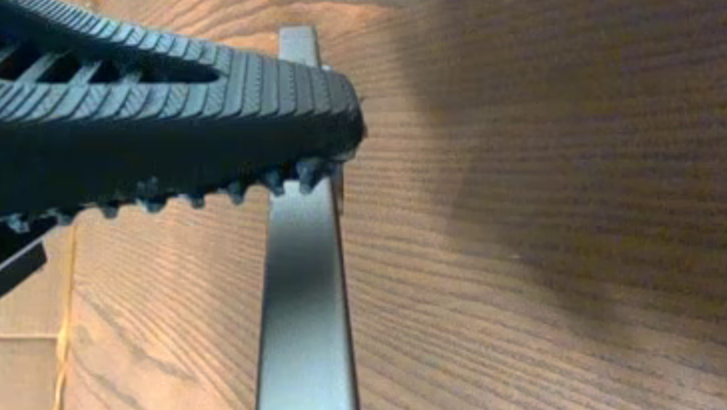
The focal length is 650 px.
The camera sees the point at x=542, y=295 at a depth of 17.3 cm.
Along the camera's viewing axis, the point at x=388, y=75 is 24.1 cm out.
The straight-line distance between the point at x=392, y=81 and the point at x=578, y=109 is 8.3 cm.
